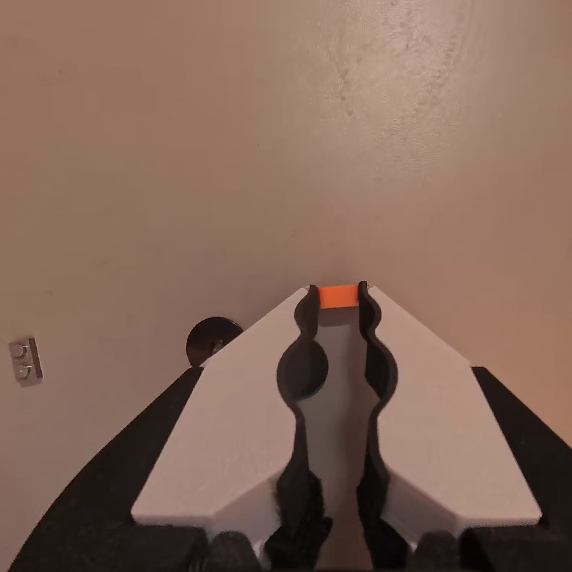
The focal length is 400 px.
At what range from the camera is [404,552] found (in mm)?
141

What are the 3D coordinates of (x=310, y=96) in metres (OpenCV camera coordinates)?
(0.012, -0.073, 0.169)

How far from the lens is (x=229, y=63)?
0.174m

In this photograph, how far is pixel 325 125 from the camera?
0.166m

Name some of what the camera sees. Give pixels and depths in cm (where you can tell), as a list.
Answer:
- black disc (212, 338)
- desk (377, 31): 16.8 cm
- grey two-stud plate (26, 362): 16.8 cm

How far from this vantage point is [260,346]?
3.96 inches

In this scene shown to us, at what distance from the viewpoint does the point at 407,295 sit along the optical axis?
15.4 centimetres

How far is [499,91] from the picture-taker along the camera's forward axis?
0.159m

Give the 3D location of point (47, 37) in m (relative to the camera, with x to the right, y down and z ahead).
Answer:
(-0.090, -0.095, 0.185)

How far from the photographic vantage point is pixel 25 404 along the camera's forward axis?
16.9 cm

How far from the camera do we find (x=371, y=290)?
12.5 cm
